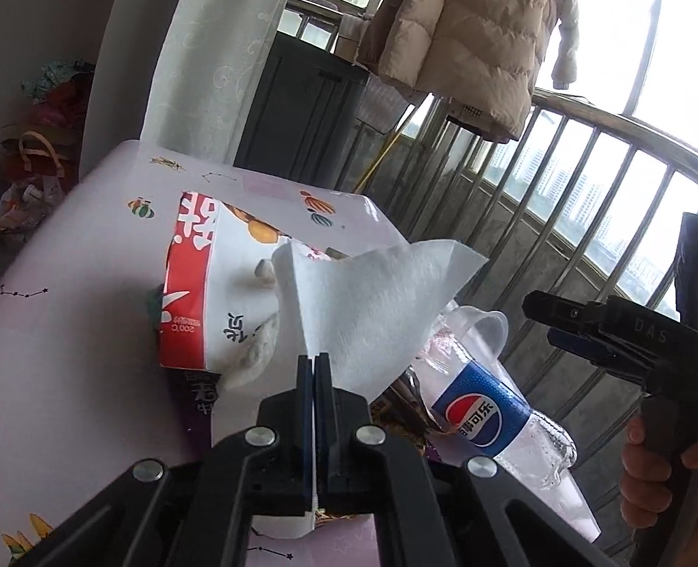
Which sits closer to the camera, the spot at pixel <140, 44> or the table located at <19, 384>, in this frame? the table located at <19, 384>
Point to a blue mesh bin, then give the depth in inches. no blue mesh bin visible
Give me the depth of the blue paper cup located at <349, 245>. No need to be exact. blue paper cup not visible
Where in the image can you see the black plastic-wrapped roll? black plastic-wrapped roll not visible
